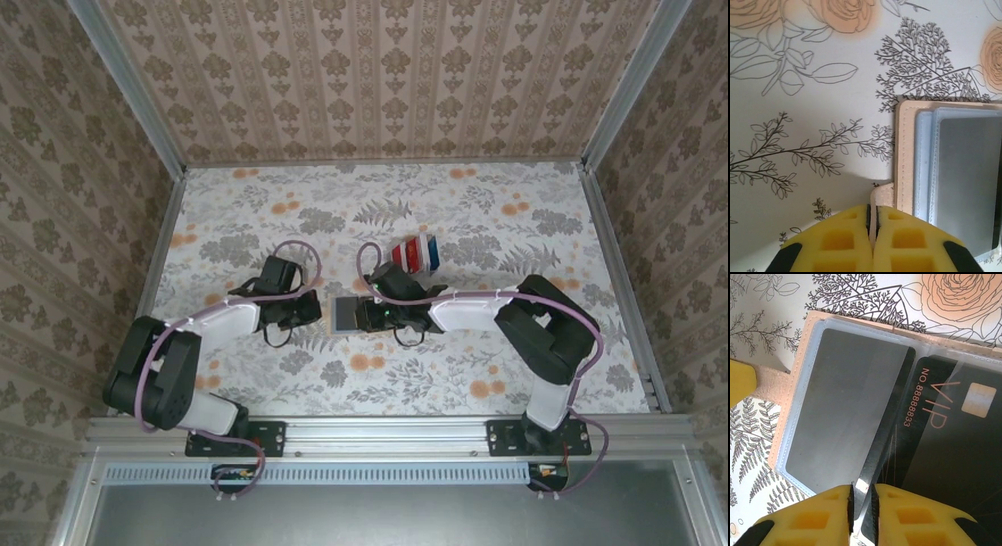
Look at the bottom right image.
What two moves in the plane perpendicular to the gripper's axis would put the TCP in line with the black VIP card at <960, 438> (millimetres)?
37 mm to the right, then 27 mm up

